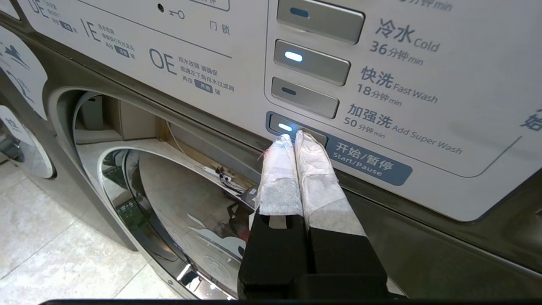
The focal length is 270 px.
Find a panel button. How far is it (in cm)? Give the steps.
Pixel: (328, 68)
Edge pixels: (274, 50), (347, 74)
Size in pixels = √((347 - 274)² + (74 - 50)²) = 77 px
Real size ≈ 2.8 cm
Depth = focal length · real size / size in pixels = 270 · 2.8 / 77 = 9.8 cm
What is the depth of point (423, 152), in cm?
10.3
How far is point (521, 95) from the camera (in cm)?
7.7
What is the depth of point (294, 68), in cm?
10.4
